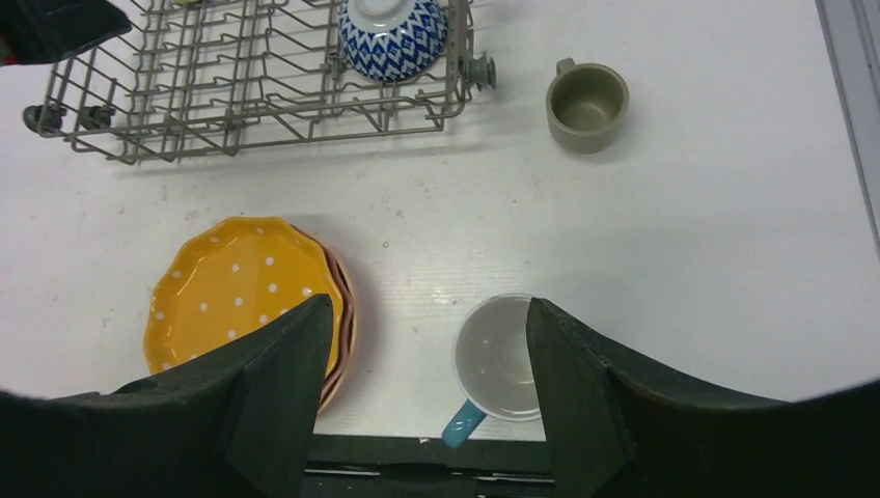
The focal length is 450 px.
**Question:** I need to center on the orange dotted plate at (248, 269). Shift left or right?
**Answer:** left

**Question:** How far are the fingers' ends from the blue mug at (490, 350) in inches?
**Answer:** approx. 7.8 inches

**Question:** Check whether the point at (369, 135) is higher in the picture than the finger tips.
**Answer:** yes

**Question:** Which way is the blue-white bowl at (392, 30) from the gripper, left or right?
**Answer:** left

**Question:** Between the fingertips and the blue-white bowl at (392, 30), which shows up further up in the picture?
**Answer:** the blue-white bowl at (392, 30)

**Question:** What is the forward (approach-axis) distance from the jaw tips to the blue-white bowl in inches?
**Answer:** approx. 14.0 inches

